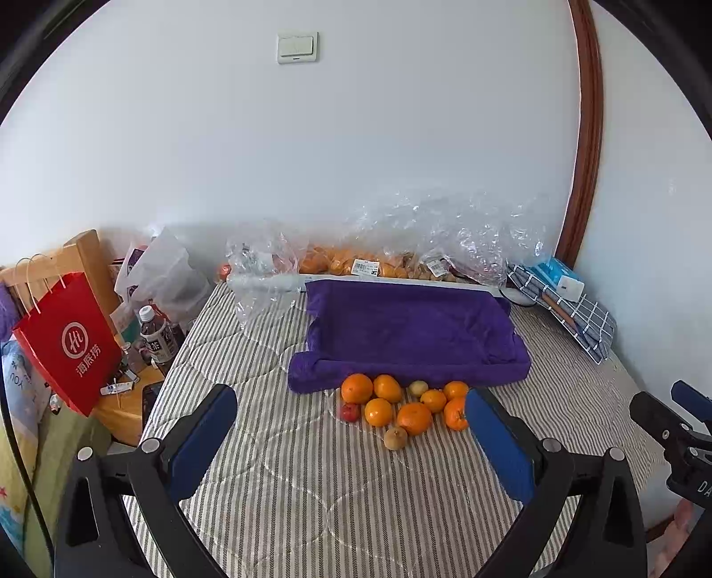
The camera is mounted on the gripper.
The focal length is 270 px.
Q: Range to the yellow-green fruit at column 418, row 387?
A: It's roughly 0.338 m from the lens.
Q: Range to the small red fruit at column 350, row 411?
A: It's roughly 0.311 m from the lens.
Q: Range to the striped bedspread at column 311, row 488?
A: It's roughly 0.241 m from the lens.
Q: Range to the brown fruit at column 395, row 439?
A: It's roughly 0.277 m from the lens.
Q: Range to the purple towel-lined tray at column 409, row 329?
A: It's roughly 0.452 m from the lens.
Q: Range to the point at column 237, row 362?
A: It's roughly 0.382 m from the lens.
